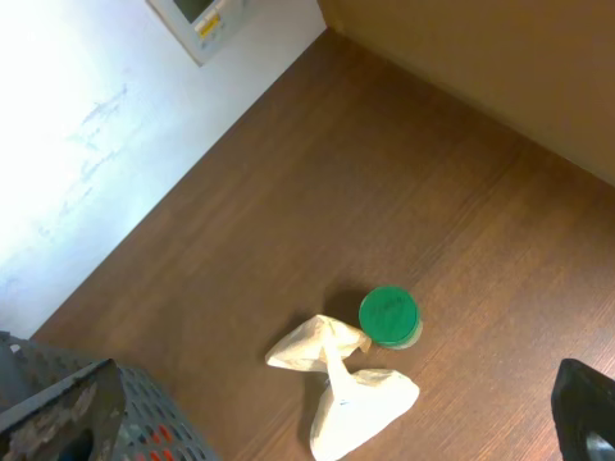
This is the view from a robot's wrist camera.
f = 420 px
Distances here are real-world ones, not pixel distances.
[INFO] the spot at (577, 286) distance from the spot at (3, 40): 692 mm
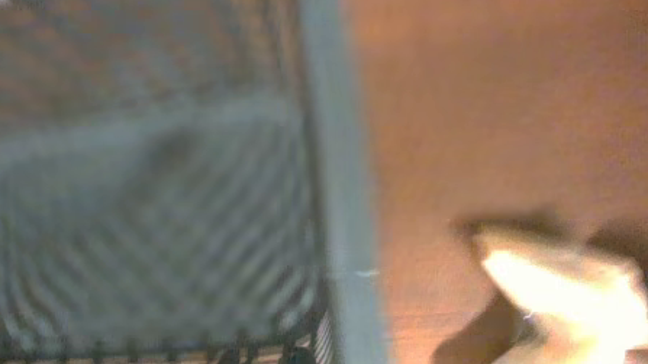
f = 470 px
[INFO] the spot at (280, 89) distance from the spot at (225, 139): 71 mm
